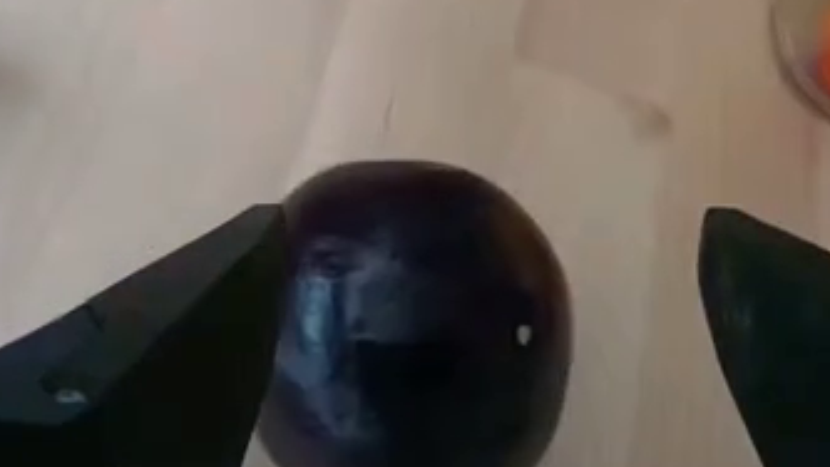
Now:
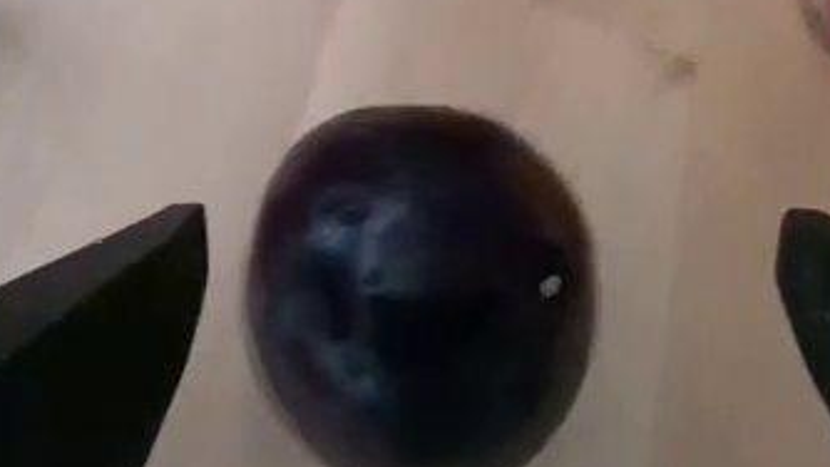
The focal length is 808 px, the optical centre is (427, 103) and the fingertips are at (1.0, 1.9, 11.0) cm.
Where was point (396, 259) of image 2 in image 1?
[380, 309]
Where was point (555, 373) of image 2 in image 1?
[529, 418]
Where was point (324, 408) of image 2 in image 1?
[312, 451]
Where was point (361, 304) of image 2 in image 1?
[348, 350]
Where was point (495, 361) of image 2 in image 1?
[472, 409]
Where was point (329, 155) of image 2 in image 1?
[320, 207]
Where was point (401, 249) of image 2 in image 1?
[384, 299]
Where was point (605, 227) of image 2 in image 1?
[580, 275]
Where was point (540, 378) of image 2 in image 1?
[514, 423]
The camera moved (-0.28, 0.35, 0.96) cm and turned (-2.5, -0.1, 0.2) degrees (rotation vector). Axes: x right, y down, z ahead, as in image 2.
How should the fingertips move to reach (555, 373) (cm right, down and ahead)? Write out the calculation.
In image 1: (529, 418)
Lens distortion: small
Corrected for the turn = (529, 418) rotated by (2.5, 0.1, -0.2) degrees = (530, 378)
Shift in x = 530 − 555 = -25 px
Pixels from centre = 530 − 427 = 103 px
Depth = (focal length × move right − pixels from centre × move ahead) ÷ shift = (808 × (-0.28) − 103 × 0.96) ÷ (-25) = (-226.24 − 98.88) ÷ (-25) = -325.12 ÷ (-25) = 13.0 cm
Right of the camera = (x − centre x) × depth ÷ focal length = (555 − 427) × 13.0 ÷ 808 = 2.1 cm
Down from the camera = (y − centre y) × depth ÷ focal length = (373 − 103) × 13.0 ÷ 808 = 4.3 cm
From the fingertips = (right, down, depth) − fingertips = (2.1, 4.3, 13.0) − (1.0, 1.9, 11.0) = (1.1, 2.4, 2.0) cm
Would closing now pinch that exact spot? no
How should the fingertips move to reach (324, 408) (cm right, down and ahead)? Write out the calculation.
In image 1: (312, 451)
Lens distortion: small
Corrected for the turn = (312, 451) rotated by (2.5, 0.1, -0.2) degrees = (317, 410)
Shift in x = 317 − 324 = -7 px, too small to triangulate
Depth ≈ 12.2 cm
Right of the camera = (x − centre x) × depth ÷ focal length = (324 − 427) × 12.2 ÷ 808 = -1.6 cm
Down from the camera = (y − centre y) × depth ÷ focal length = (408 − 103) × 12.2 ÷ 808 = 4.6 cm
From the fingertips = (right, down, depth) − fingertips = (-1.6, 4.6, 12.2) − (1.0, 1.9, 11.0) = (-2.6, 2.7, 1.2) cm
Would closing now pinch that exact spot? no
